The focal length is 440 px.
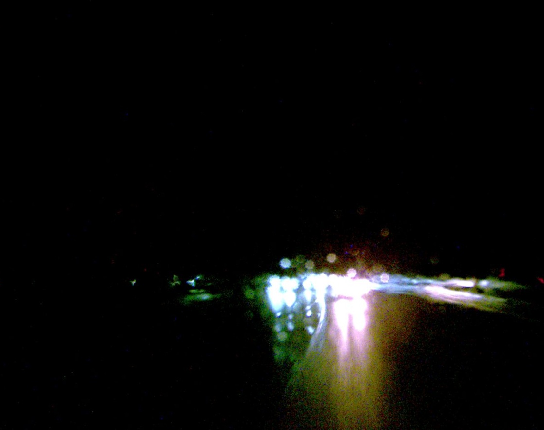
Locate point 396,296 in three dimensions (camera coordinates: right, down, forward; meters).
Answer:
(7.68, 5.00, 26.82)

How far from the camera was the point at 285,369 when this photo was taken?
7827 millimetres

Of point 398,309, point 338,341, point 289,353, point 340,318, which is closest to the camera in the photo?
point 289,353

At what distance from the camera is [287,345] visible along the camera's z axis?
10.7m

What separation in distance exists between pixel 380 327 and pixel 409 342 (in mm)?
2766

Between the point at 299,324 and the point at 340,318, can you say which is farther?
the point at 340,318

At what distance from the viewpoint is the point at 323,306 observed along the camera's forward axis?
22.7 metres

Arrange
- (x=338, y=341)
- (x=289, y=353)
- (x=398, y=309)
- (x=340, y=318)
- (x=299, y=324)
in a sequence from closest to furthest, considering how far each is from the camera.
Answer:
(x=289, y=353) < (x=338, y=341) < (x=299, y=324) < (x=340, y=318) < (x=398, y=309)

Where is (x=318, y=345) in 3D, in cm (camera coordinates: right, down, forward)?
(105, 311, 1042)

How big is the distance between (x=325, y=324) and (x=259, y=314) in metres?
6.58

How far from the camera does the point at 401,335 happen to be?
35.8 feet

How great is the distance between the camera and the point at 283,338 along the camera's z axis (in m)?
12.1

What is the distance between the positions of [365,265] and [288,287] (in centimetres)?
1717

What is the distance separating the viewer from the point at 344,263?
6637cm

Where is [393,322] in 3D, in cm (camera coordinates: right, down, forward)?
(389, 345, 1381)

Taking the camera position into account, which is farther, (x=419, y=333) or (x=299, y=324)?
(x=299, y=324)

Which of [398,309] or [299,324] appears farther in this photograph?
[398,309]

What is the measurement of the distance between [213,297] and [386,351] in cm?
2774

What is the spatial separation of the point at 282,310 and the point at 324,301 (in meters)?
6.26

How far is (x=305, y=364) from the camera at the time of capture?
8192mm

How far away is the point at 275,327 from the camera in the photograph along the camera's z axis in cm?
1480

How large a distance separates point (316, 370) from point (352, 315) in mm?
9873

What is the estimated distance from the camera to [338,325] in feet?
45.9
